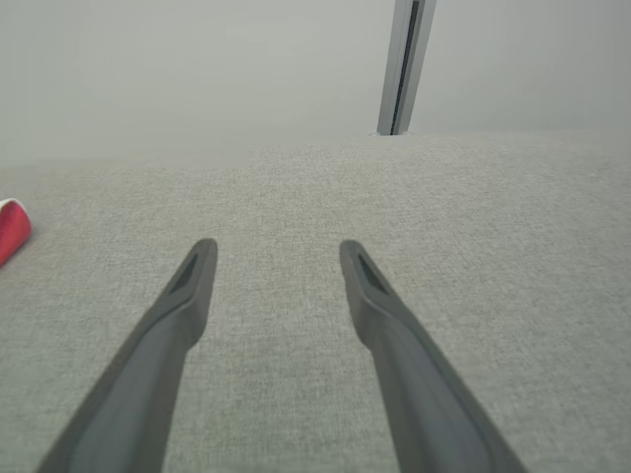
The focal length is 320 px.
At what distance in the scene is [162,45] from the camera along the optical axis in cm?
51.1

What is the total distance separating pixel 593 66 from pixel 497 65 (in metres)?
0.185

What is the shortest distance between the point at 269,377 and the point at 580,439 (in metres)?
0.119

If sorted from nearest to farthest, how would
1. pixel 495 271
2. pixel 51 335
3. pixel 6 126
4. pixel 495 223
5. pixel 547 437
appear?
pixel 547 437
pixel 51 335
pixel 495 271
pixel 495 223
pixel 6 126

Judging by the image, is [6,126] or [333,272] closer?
[333,272]

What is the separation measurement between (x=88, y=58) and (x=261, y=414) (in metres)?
0.652

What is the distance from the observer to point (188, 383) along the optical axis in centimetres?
13.4

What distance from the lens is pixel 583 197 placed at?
0.793ft

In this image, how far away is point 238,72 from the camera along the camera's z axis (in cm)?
55.3

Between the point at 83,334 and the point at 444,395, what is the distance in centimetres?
16.5

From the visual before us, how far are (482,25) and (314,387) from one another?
66.3cm

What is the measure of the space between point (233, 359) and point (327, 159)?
20.8cm

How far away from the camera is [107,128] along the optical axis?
1.932ft

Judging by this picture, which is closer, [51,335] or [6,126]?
[51,335]

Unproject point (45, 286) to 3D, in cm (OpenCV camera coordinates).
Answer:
(-15.6, 2.9, 17.2)

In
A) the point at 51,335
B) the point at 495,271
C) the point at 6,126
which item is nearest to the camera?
the point at 51,335

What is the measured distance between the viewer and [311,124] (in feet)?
2.062

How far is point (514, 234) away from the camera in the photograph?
0.208m

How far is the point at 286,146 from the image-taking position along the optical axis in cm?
32.6

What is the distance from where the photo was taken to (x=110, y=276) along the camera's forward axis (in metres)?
0.178

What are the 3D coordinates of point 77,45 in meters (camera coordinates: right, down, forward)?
(-0.402, -0.325, 0.492)

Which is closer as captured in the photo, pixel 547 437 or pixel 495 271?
pixel 547 437

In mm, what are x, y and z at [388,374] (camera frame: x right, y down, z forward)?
(15, 29, 71)
